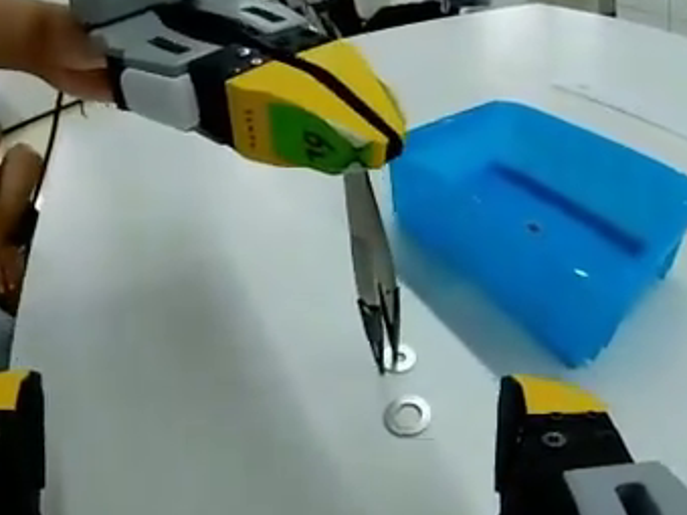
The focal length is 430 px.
> Find the depth of the point at (384, 437). (Unit: mm)
Roughly 162 mm.
> dist the point at (144, 348) to the point at (520, 425)? (Unit: mm)
Straight line: 187 mm.
> Let me know the depth of the point at (520, 425). (Unit: mm)
Looks like 93 mm.
> For this photo, is the point at (296, 227) or the point at (144, 348) closer to the camera?
That would be the point at (144, 348).
> is the point at (150, 394) closer than 400 mm to the camera
Yes
> How far back from the lens is the point at (492, 237)? (Unit: mm)
I'd say 192 mm.
